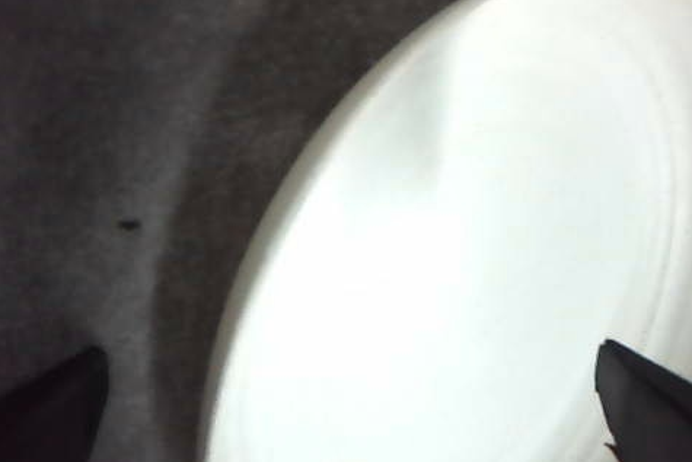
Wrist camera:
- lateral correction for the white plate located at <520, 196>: Right.
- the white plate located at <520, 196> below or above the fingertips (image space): Above.
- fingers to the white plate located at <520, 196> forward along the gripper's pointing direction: 2.9in.
